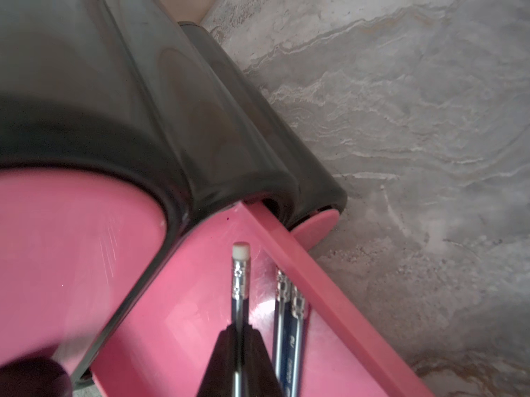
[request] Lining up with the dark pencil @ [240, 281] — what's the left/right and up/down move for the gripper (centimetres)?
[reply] left 0.1cm, then up 2.6cm
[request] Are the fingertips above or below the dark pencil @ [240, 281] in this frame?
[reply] below
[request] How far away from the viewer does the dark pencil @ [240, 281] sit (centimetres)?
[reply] around 8.8cm
